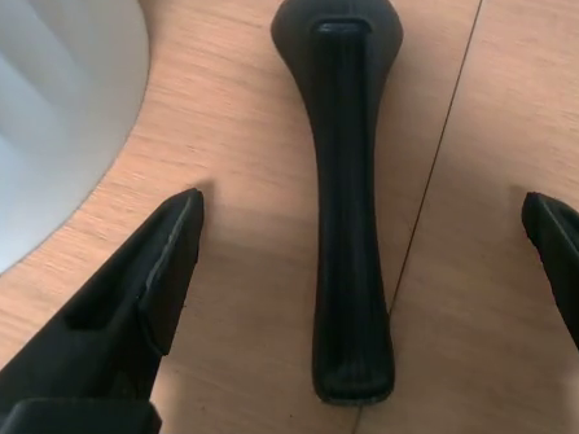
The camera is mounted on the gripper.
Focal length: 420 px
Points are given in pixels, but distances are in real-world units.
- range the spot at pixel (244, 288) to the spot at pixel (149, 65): 9.5 centimeters
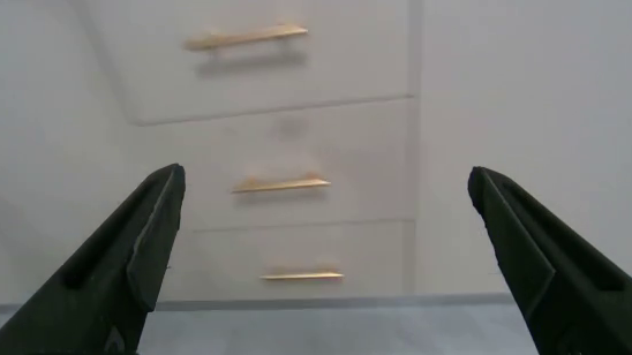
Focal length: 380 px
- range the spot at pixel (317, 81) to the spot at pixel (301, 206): 24.5 centimeters
